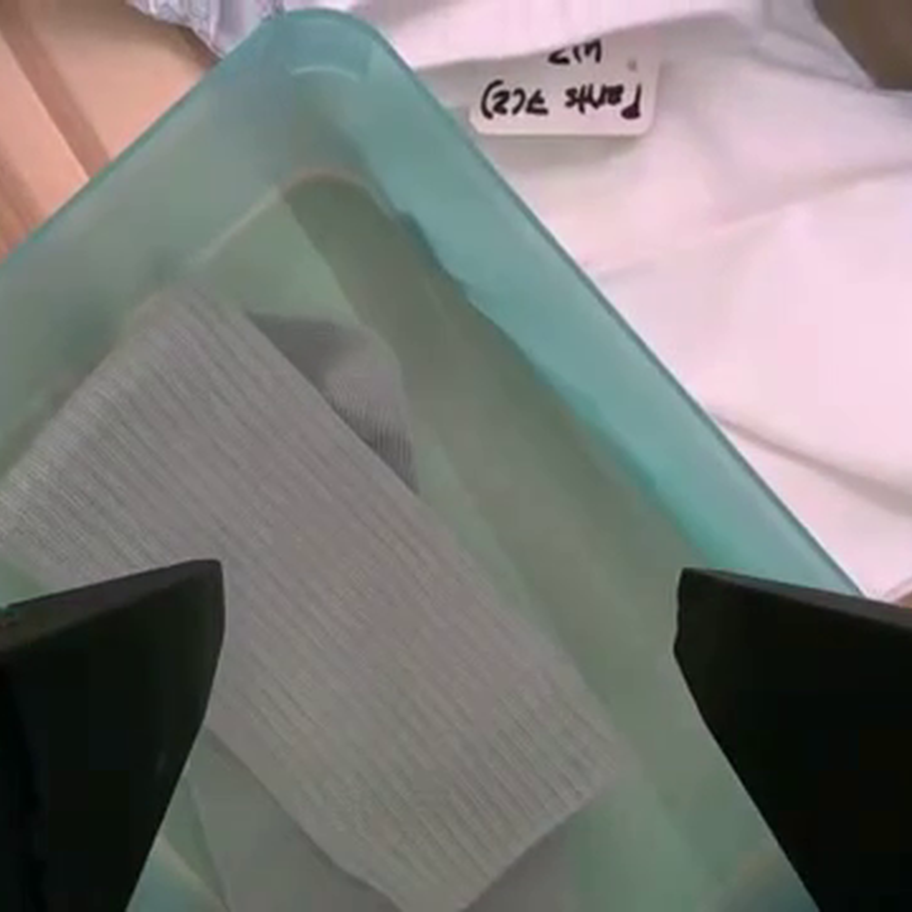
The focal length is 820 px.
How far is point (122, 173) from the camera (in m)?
0.171
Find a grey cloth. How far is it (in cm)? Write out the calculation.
Position in the image: (409, 718)
Endpoints: (73, 394), (550, 826)
Size in the image = sqrt((550 - 73)^2 + (826 - 394)^2) = 644 px
True size: about 16.5 cm
Distance = focal length * true size / size in the image = 820 * 16.5 / 644 = 21.0 cm
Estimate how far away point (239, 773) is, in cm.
23.2
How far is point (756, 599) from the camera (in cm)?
9.4
